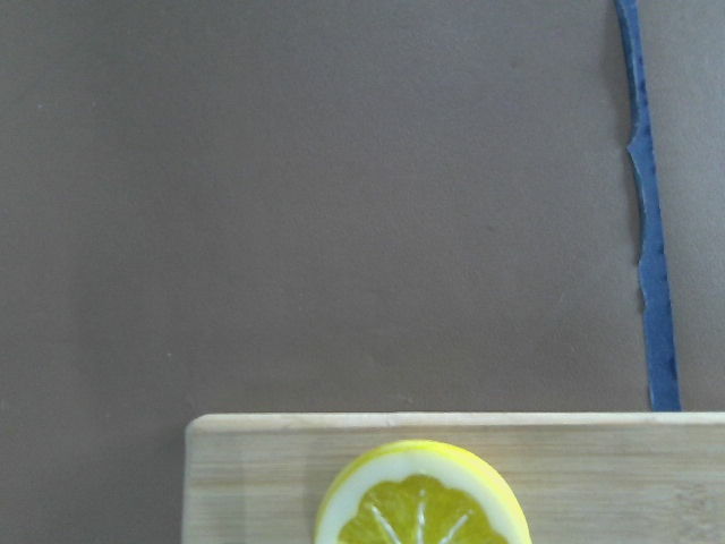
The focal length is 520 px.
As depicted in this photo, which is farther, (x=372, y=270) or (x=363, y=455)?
(x=372, y=270)

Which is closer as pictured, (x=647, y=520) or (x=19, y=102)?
(x=647, y=520)

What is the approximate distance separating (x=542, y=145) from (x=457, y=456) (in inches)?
4.53

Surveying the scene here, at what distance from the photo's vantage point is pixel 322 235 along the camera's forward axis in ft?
0.624

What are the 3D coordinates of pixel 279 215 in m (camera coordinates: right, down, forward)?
(-0.031, -0.020, 0.191)

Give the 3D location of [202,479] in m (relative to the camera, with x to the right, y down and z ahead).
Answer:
(-0.051, 0.066, 0.165)

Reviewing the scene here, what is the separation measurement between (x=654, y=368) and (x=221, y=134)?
0.578ft

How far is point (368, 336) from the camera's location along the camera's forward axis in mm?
185

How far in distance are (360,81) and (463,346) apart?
0.105 metres

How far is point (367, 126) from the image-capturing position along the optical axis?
0.639ft

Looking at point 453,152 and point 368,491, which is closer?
point 368,491

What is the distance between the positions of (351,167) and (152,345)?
96 mm

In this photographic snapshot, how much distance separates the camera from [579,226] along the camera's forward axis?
188mm

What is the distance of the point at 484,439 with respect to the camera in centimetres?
16.4

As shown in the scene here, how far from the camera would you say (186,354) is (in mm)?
186

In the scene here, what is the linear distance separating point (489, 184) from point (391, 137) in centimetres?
4.0

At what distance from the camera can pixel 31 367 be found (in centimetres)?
18.6

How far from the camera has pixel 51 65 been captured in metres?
0.201

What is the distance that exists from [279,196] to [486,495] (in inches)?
4.73

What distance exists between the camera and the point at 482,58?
19.7 centimetres

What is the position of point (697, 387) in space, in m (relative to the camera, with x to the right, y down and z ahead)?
(0.115, 0.040, 0.180)
